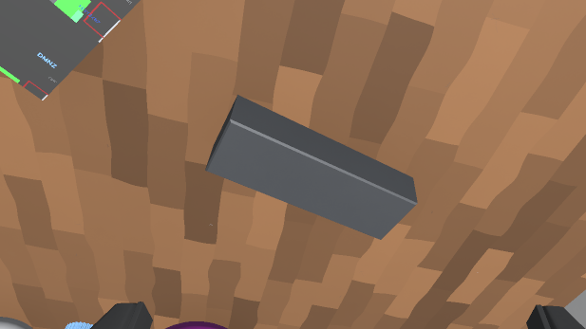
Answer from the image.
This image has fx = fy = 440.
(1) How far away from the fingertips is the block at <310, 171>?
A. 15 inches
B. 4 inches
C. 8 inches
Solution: B
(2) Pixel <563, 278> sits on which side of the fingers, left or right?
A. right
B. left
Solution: A
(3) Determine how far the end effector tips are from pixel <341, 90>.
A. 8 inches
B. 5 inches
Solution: B
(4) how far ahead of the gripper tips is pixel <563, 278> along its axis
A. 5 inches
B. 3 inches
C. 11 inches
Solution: A
